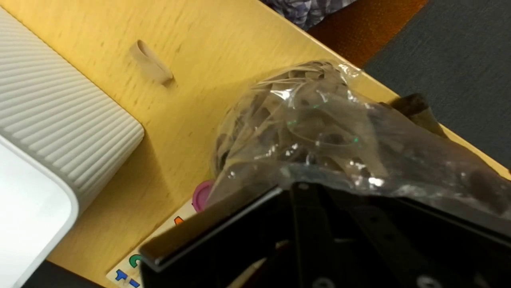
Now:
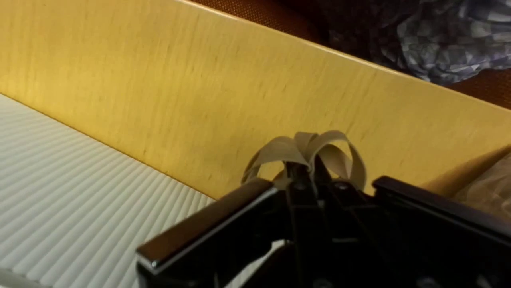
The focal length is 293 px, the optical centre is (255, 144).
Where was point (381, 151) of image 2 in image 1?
[209, 45]
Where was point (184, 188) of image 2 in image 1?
[37, 37]
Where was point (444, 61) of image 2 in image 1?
out of view
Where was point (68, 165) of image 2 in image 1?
out of view
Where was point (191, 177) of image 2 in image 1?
[46, 31]
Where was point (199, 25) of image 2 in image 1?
out of view
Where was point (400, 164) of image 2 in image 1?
[224, 61]
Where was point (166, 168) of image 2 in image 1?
[25, 17]
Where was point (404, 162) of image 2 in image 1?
[227, 60]
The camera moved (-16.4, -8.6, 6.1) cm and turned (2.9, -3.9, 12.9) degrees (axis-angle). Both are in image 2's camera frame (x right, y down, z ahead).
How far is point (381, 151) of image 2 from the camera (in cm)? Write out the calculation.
In image 1: (209, 45)
Lens distortion: small
With the camera's turn undone = (209, 45) rotated by (-2.9, 3.9, -12.9) degrees = (211, 72)
Shift in x = 211 - 381 = -170 px
Pixels from centre = 211 - 255 = -44 px
Depth = (focal length * move right - pixels from centre * move ahead) / shift = (293 * (-16.4) - (-44) * 6.1) / (-170) = (-4805.2 - (-268.4)) / (-170) = -4536.8 / (-170) = 26.7 cm
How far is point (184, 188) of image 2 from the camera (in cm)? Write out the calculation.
In image 1: (37, 37)
Lens distortion: small
With the camera's turn undone = (37, 37) rotated by (-2.9, 3.9, -12.9) degrees = (54, 104)
Shift in x = 54 - 184 = -130 px
Pixels from centre = 54 - 255 = -201 px
Depth = (focal length * move right - pixels from centre * move ahead) / shift = (293 * (-16.4) - (-201) * 6.1) / (-130) = (-4805.2 - (-1226.1)) / (-130) = -3579.1 / (-130) = 27.5 cm
